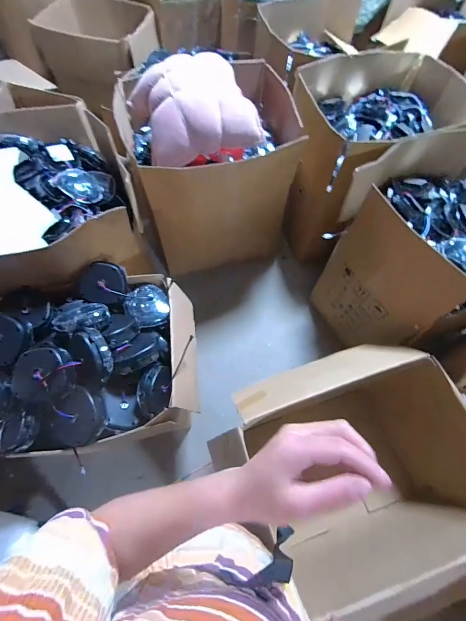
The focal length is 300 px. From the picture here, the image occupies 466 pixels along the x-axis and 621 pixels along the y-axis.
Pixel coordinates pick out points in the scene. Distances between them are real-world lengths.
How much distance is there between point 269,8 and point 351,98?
0.670m

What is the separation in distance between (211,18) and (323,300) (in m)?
2.179

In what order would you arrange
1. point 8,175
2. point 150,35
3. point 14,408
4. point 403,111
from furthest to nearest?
1. point 150,35
2. point 403,111
3. point 8,175
4. point 14,408

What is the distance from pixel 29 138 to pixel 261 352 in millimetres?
1395

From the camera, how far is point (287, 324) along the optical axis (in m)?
1.654

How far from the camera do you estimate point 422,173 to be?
114.6cm

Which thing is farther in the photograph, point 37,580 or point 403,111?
point 403,111

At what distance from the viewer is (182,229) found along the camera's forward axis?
1.428 metres

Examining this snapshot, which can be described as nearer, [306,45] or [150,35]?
[306,45]

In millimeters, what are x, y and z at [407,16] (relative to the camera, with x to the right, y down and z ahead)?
(1066, -1794, 1810)

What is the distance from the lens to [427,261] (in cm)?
92.1

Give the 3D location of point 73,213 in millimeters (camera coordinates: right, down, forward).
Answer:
(-536, -325, 997)

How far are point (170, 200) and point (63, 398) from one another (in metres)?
0.910

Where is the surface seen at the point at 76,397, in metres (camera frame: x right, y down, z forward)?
(-0.421, 0.234, 0.799)

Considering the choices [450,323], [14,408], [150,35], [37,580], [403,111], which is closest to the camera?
[37,580]

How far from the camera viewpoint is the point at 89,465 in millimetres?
1099

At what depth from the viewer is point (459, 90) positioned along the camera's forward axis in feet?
4.094

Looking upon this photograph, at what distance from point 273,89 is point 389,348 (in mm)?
1275

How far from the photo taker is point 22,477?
3.541ft

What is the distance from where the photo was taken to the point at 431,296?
95.8 centimetres

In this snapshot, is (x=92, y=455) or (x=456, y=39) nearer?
(x=92, y=455)

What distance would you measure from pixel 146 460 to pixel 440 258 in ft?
4.168

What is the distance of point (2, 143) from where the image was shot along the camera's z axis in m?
1.030
